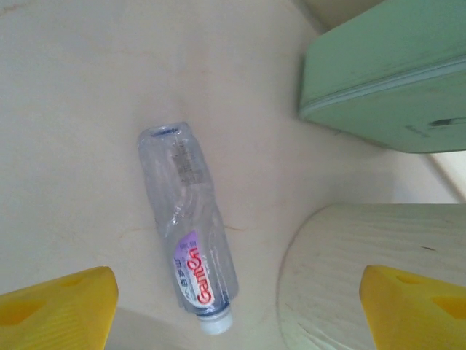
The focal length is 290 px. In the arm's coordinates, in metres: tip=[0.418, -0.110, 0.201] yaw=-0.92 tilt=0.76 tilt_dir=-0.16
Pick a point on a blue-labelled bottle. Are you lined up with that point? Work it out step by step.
Blue-labelled bottle: pixel (178, 180)
Spot straight below the gripper: (118, 224)
Gap right in the picture ≈ 0.038 m
Gap up in the picture ≈ 0.037 m
Picture right, in the arm's axes = (cos(yaw), sin(yaw)) = (cos(-0.92), sin(-0.92)) = (0.606, -0.796)
Picture up, in the arm's axes = (-sin(yaw), cos(yaw)) = (0.796, 0.606)
Move = gap right × picture right + gap up × picture up = 0.038 × (0.606, -0.796) + 0.037 × (0.796, 0.606) = (0.052, -0.008) m
Target = tip + move = (0.418, -0.110) + (0.052, -0.008) = (0.470, -0.118) m
Distance to move = √(0.052² + (-0.008)²) = 0.053 m
Lined up (within 0.02 m)? 0.053 ≥ 0.02, so no
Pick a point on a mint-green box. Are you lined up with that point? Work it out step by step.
Mint-green box: pixel (384, 83)
Spot straight below the gripper: (118, 224)
Gap right in the picture ≈ 0.189 m
Gap up in the picture ≈ 0.118 m
Picture right, in the arm's axes = (cos(yaw), sin(yaw)) = (cos(-0.92), sin(-0.92)) = (0.606, -0.796)
Picture up, in the arm's axes = (-sin(yaw), cos(yaw)) = (0.796, 0.606)
Move = gap right × picture right + gap up × picture up = 0.189 × (0.606, -0.796) + 0.118 × (0.796, 0.606) = (0.208, -0.079) m
Target = tip + move = (0.418, -0.110) + (0.208, -0.079) = (0.626, -0.189) m
Distance to move = √(0.208² + (-0.079)²) = 0.222 m
Lined up (within 0.02 m)? 0.222 ≥ 0.02, so no
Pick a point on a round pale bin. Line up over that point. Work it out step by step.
Round pale bin: pixel (416, 238)
Spot straight below the gripper: (118, 224)
Gap right in the picture ≈ 0.206 m
Gap up in the picture ≈ -0.015 m
Picture right, in the arm's axes = (cos(yaw), sin(yaw)) = (cos(-0.92), sin(-0.92)) = (0.606, -0.796)
Picture up, in the arm's axes = (-sin(yaw), cos(yaw)) = (0.796, 0.606)
Move = gap right × picture right + gap up × picture up = 0.206 × (0.606, -0.796) + (-0.015) × (0.796, 0.606) = (0.113, -0.173) m
Target = tip + move = (0.418, -0.110) + (0.113, -0.173) = (0.531, -0.283) m
Distance to move = √(0.113² + (-0.173)²) = 0.207 m
Lined up to begin with (within 0.02 m)? 0.207 ≥ 0.02, so no
